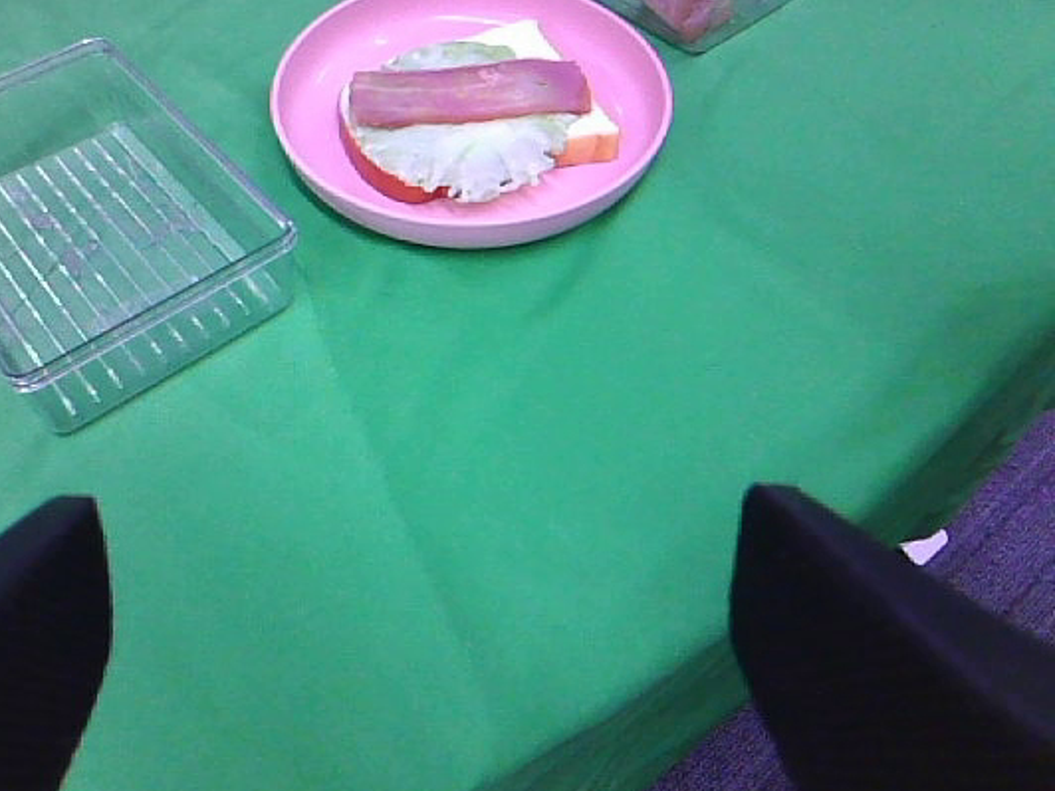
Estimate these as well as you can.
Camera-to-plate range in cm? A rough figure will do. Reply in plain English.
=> The plate lies at roughly 57 centimeters from the camera.
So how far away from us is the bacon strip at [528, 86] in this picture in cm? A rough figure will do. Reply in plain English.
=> The distance from the camera to the bacon strip at [528, 86] comes out to 51 centimeters.
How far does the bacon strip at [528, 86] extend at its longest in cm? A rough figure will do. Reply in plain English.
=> The longest measurement of the bacon strip at [528, 86] is around 13 centimeters.
